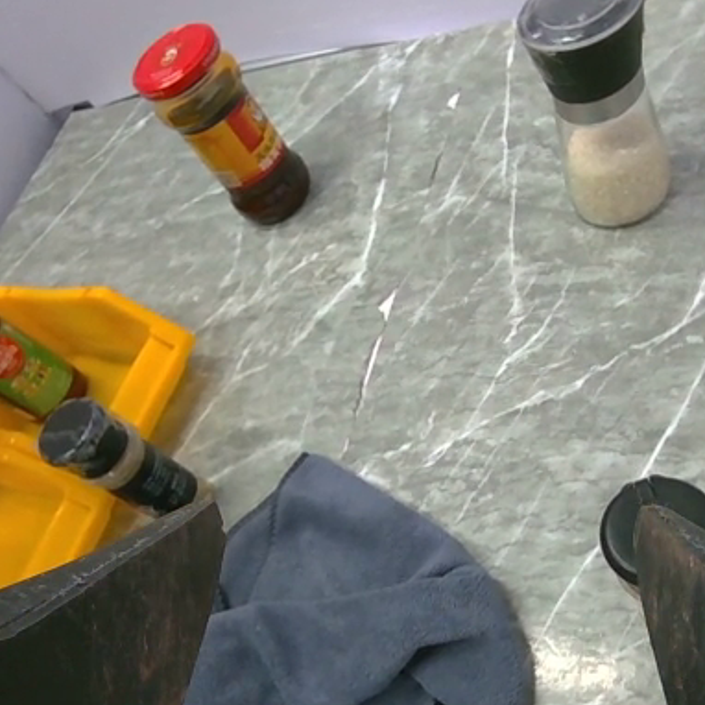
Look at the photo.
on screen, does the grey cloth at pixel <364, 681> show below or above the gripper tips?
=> Below.
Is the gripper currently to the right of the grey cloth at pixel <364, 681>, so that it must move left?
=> yes
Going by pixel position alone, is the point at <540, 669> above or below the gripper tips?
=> Below.
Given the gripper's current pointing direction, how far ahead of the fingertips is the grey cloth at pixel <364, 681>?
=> Approximately 4.6 centimeters.
